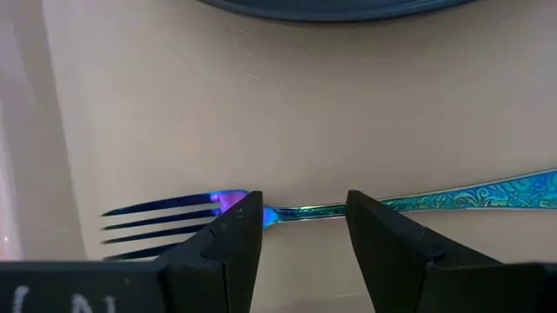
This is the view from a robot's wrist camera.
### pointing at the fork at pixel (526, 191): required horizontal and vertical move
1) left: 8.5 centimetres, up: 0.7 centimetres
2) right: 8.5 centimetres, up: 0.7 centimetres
2) right: 8.5 centimetres, up: 0.7 centimetres

